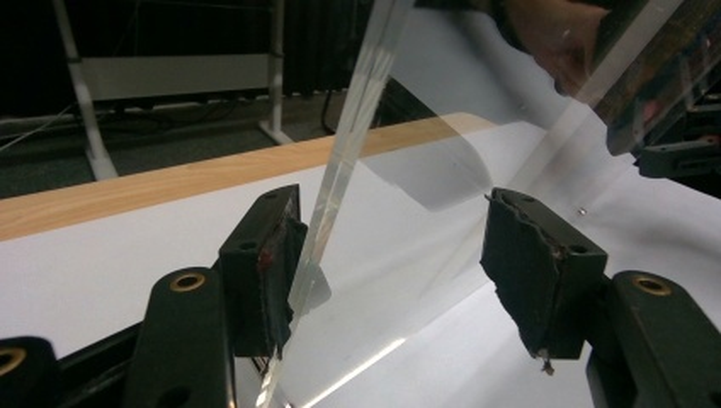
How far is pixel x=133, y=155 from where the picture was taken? 5.2 feet
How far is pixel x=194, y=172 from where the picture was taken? 1.2 feet
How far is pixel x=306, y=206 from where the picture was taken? 1.0 feet
